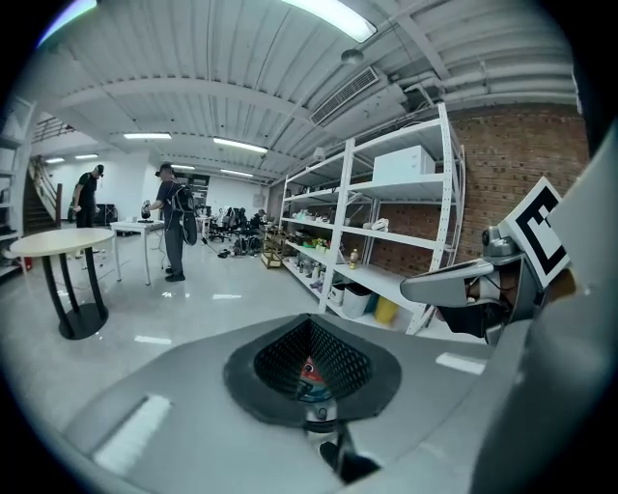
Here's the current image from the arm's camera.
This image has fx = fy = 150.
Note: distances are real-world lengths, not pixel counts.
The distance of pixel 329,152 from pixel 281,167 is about 2.8 m.
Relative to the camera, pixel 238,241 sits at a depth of 3.3 m.
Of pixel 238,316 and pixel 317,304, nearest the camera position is pixel 238,316.
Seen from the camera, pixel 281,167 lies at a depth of 5.0 m.
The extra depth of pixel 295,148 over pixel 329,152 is 0.7 m.
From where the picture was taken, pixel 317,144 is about 3.1 m away.
